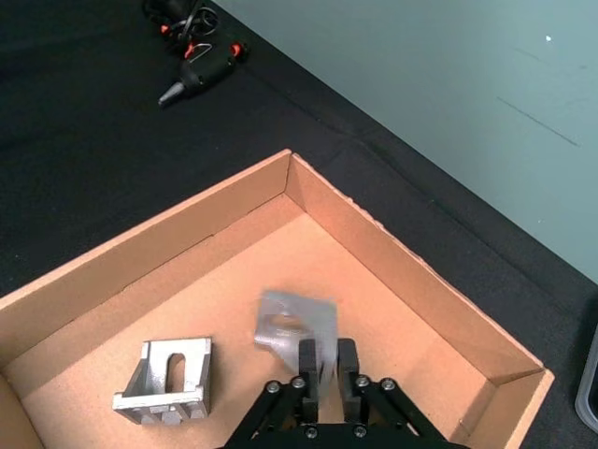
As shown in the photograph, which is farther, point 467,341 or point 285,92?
point 285,92

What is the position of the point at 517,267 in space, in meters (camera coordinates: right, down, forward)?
(0.164, 0.032, 0.274)

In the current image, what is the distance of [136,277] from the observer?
0.708 feet

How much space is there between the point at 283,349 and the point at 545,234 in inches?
21.26

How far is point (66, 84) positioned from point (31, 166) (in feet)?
0.33

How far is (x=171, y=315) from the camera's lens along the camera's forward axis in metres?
0.21

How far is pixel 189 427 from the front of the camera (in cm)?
17.8

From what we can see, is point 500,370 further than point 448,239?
No

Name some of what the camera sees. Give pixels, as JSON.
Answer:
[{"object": "box floor", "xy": [392, 373]}]

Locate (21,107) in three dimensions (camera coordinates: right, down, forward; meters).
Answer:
(-0.220, -0.094, 0.291)

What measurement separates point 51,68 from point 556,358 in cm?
45.5

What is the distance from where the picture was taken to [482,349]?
0.692 ft

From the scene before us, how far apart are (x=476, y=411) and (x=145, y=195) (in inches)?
9.85

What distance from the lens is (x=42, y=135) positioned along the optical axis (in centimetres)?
27.7

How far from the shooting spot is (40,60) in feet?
1.08

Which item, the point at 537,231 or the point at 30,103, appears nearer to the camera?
the point at 30,103

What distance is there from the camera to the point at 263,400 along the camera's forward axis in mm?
126

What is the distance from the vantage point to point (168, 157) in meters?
0.28
